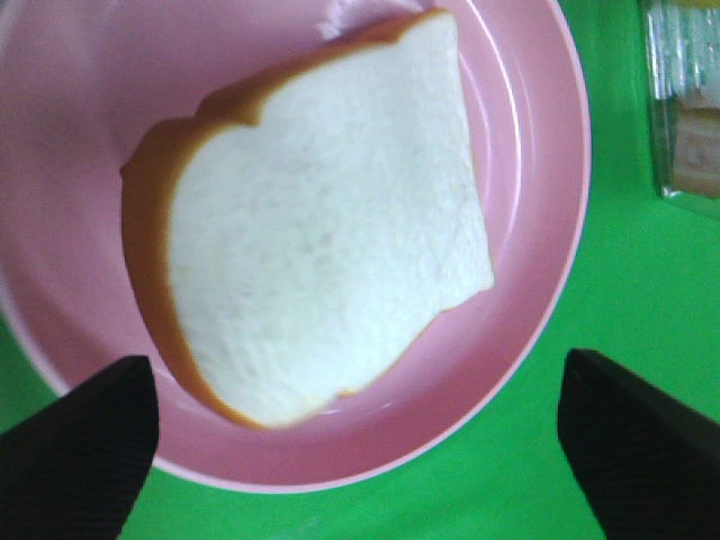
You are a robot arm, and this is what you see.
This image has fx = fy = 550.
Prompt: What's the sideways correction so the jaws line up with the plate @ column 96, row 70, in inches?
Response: left: 2.9 inches

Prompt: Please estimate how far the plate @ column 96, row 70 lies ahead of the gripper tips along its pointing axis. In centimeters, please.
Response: 6.9 centimeters

